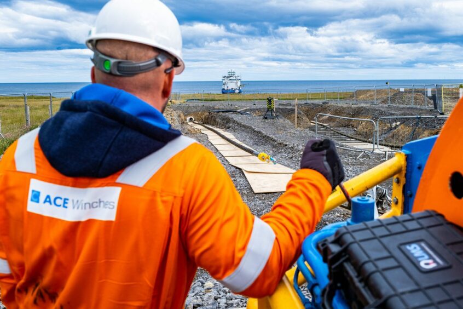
### Can u tell how long the navy blue hood seen at column 100, row 136 is
Roughly 0.37 metres at its longest.

### Give me the depth of the dark work glove seen at column 323, row 160.
1.73 metres, roughly.

